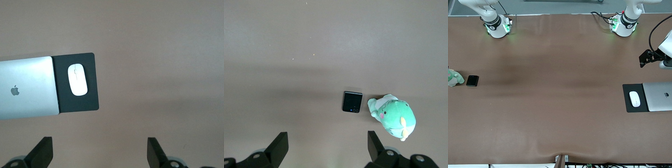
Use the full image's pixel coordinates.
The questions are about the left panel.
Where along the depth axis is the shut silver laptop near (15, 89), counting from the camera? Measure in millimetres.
574
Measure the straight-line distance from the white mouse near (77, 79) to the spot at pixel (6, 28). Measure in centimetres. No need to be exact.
31
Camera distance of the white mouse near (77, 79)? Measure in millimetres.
567
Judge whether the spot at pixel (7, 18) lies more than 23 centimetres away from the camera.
Yes
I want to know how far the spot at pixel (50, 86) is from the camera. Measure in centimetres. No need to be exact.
57
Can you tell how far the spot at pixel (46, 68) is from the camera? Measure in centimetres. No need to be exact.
57
